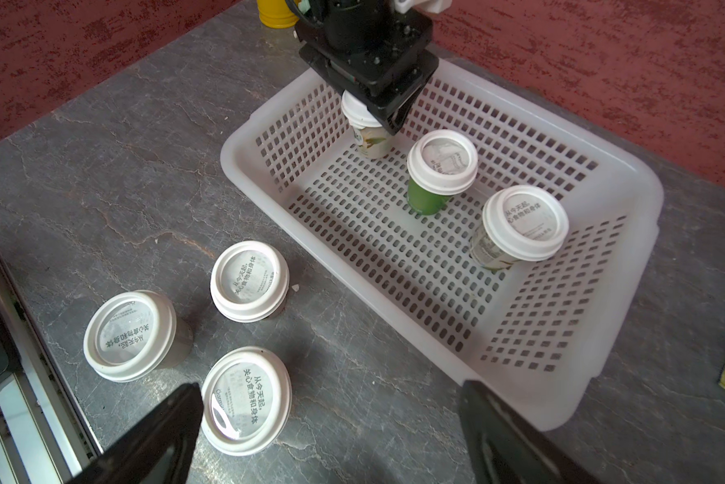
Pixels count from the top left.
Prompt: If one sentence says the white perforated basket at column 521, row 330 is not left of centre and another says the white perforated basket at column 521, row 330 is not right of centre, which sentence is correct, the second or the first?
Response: the first

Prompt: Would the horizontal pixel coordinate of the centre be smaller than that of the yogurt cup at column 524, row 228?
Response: yes

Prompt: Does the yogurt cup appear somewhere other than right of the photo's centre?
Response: no

